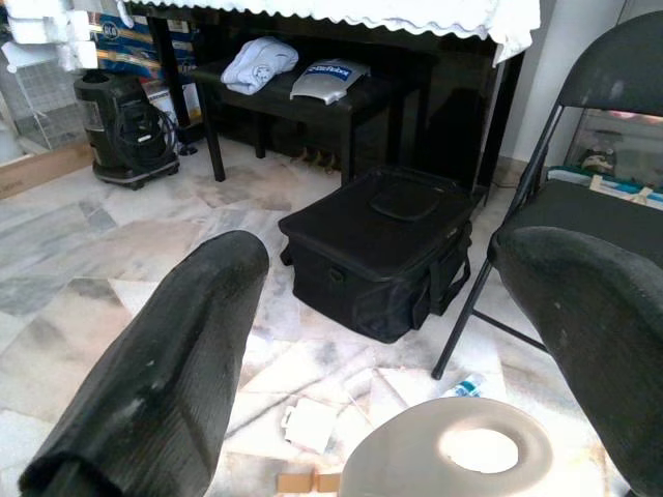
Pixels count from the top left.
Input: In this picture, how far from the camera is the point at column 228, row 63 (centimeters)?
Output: 137.8 cm.
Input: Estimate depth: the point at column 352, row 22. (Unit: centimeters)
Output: 106.5 cm.
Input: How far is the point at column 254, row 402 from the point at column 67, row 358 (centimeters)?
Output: 48.3 cm.
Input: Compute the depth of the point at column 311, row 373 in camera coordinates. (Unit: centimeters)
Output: 96.4 cm.
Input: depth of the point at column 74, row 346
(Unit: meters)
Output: 1.024 m.
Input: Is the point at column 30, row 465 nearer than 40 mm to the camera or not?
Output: No.
